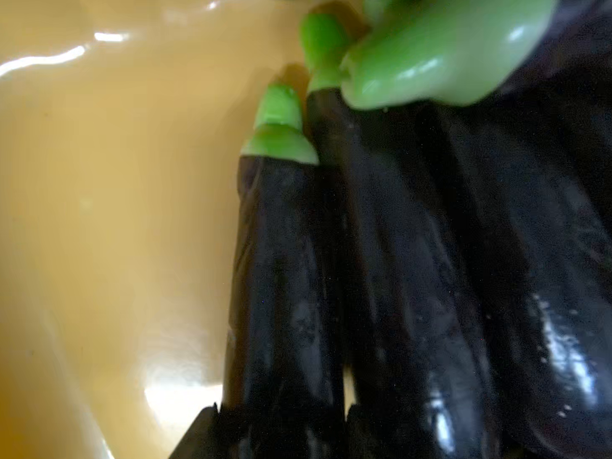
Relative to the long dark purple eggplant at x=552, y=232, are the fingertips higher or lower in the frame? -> Lower.
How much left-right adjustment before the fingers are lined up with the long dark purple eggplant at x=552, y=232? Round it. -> Right: 6 centimetres.
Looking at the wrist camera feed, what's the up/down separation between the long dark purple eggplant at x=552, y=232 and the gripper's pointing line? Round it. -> Up: 6 centimetres.
